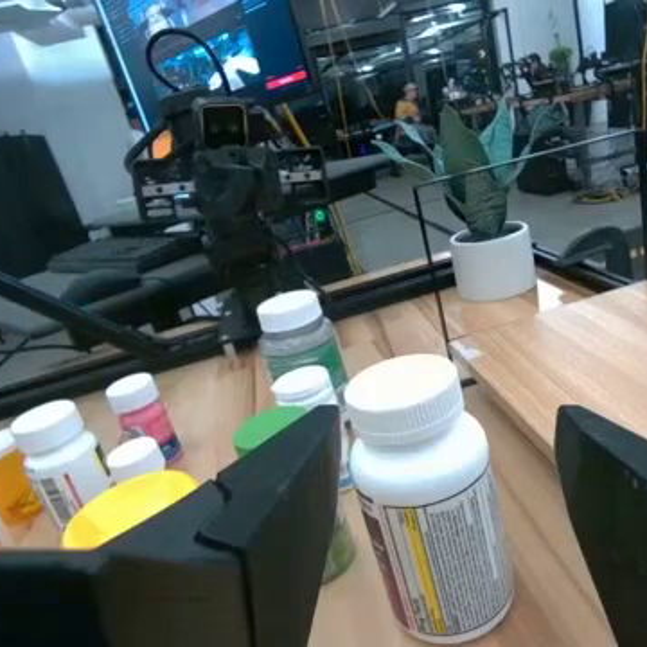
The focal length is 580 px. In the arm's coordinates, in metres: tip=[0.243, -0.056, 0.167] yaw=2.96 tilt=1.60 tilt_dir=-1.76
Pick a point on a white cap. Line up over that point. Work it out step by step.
White cap: pixel (401, 394)
Going straight down, the gripper lands: below the picture
Gap right in the picture ~ -0.022 m
Gap up in the picture ~ 0.124 m
Picture right, in the arm's axes = (cos(yaw), sin(yaw)) = (cos(2.96), sin(2.96)) = (-0.984, 0.181)
Picture up, in the arm's axes = (-sin(yaw), cos(yaw)) = (-0.181, -0.984)
Move = gap right * picture right + gap up * picture up = -0.022 * (-0.984, 0.181) + 0.124 * (-0.181, -0.984) = (-0.001, -0.126) m
Target = tip + move = (0.243, -0.056) + (-0.001, -0.126) = (0.242, -0.182) m
Length of the move = sqrt((-0.001)**2 + (-0.126)**2) = 0.126 m
Lined up before the move (within 0.02 m)? 0.126 >= 0.02, so no
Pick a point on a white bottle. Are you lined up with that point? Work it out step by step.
White bottle: pixel (417, 460)
Going straight down, the gripper lands: below the picture
Gap right in the picture ~ -0.021 m
Gap up in the picture ~ 0.113 m
Picture right, in the arm's axes = (cos(yaw), sin(yaw)) = (cos(2.96), sin(2.96)) = (-0.984, 0.181)
Picture up, in the arm's axes = (-sin(yaw), cos(yaw)) = (-0.181, -0.984)
Move = gap right * picture right + gap up * picture up = -0.021 * (-0.984, 0.181) + 0.113 * (-0.181, -0.984) = (0.000, -0.115) m
Target = tip + move = (0.243, -0.056) + (0.000, -0.115) = (0.243, -0.171) m
Length of the move = sqrt(0.000**2 + (-0.115)**2) = 0.115 m
Lined up (within 0.02 m)? 0.115 >= 0.02, so no
